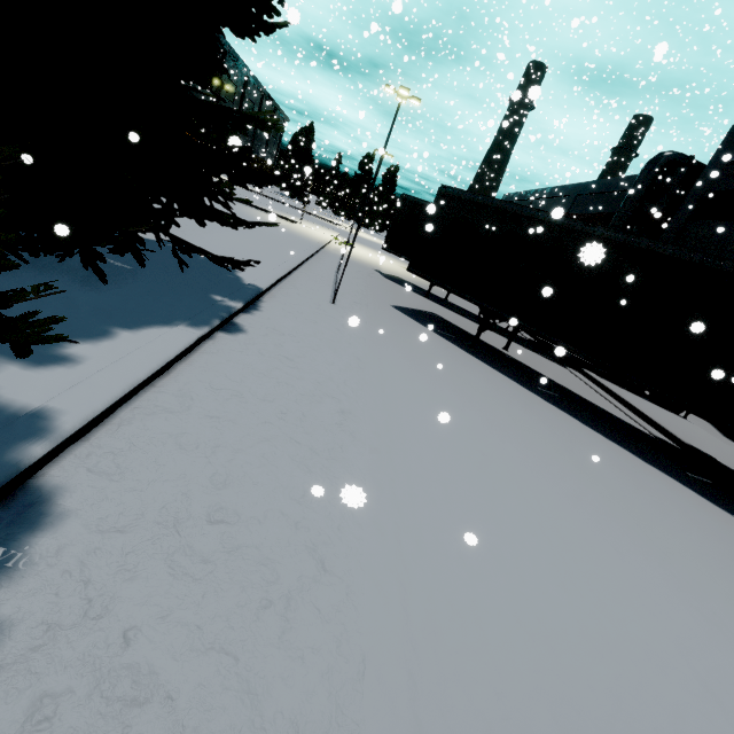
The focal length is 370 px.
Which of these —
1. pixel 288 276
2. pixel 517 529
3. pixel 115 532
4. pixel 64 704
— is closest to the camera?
pixel 64 704

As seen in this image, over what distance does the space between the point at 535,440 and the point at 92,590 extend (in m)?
6.57

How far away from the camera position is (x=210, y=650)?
2.04 metres

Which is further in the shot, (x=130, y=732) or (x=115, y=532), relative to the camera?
(x=115, y=532)

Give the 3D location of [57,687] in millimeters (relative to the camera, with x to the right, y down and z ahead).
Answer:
(-1432, 1485, 1700)

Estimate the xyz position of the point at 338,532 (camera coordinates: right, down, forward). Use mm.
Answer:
(-241, 1419, 3143)

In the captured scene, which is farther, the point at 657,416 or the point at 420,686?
the point at 657,416

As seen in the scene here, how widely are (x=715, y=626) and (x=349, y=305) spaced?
29.6ft

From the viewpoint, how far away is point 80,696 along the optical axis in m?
1.70

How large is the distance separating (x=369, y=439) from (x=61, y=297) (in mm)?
4291

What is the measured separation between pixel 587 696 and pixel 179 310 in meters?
6.26

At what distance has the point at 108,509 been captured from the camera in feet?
8.35

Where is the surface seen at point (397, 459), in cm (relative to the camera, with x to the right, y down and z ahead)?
(38, 115, 457)

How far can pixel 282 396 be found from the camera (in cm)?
472

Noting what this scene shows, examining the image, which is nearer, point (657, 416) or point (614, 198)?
point (657, 416)

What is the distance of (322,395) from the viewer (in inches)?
202

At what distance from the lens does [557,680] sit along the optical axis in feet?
8.95

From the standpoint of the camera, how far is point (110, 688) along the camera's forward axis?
69.1 inches

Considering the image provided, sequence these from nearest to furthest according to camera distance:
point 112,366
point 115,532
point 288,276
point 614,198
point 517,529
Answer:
point 115,532 < point 112,366 < point 517,529 < point 288,276 < point 614,198

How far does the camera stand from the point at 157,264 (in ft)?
23.5

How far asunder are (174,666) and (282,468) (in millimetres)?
1735

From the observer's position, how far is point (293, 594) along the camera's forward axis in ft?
8.17

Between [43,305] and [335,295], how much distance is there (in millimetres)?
6383
